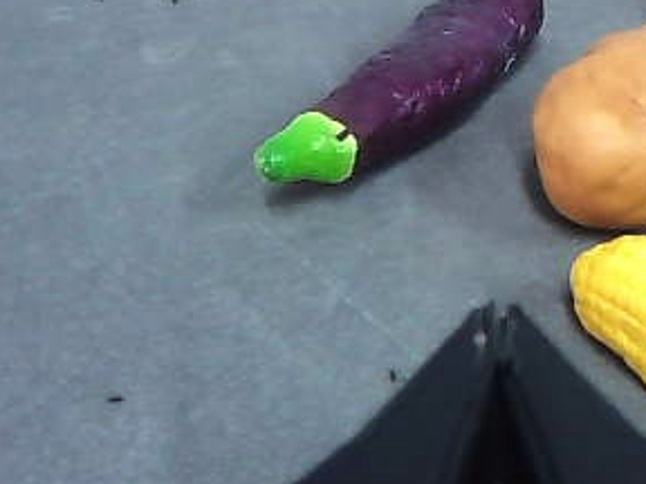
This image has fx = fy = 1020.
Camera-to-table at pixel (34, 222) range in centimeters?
Close to 35.3 cm.
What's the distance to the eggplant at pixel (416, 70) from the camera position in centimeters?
Roughly 35.7 cm.
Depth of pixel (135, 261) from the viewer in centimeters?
It's roughly 33.4 cm from the lens.
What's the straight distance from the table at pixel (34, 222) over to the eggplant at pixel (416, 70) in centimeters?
13.5 cm or so.
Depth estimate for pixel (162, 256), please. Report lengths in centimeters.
Depth: 33.5 cm.
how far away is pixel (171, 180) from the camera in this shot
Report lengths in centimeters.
About 36.7 cm.
